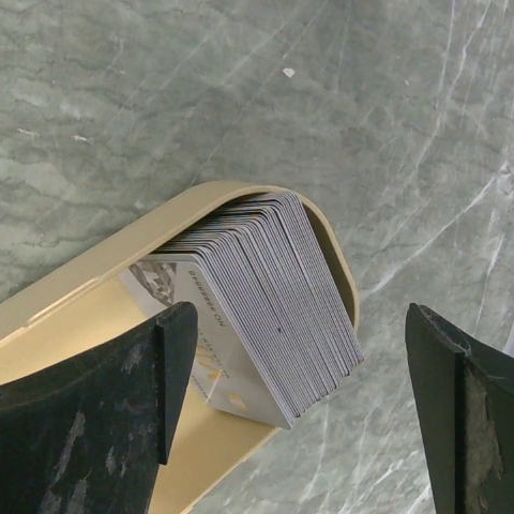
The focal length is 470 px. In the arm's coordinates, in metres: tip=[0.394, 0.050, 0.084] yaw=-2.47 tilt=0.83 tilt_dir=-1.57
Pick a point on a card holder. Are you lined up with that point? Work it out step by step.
Card holder: pixel (225, 436)
Where the gripper would land if it went straight down: (264, 292)
Gap right in the picture ~ -0.007 m
Gap up in the picture ~ -0.075 m
Picture right, in the arm's axes = (cos(yaw), sin(yaw)) = (cos(-2.47), sin(-2.47)) = (-0.783, -0.622)
Picture up, in the arm's axes = (-sin(yaw), cos(yaw)) = (0.622, -0.783)
Move = gap right * picture right + gap up * picture up = -0.007 * (-0.783, -0.622) + (-0.075) * (0.622, -0.783) = (-0.041, 0.063) m
New position = tip + move = (0.394, 0.050) + (-0.041, 0.063) = (0.353, 0.113) m
Distance to move = sqrt((-0.041)**2 + 0.063**2) = 0.075 m
Lined up (within 0.02 m)? 0.075 >= 0.02, so no
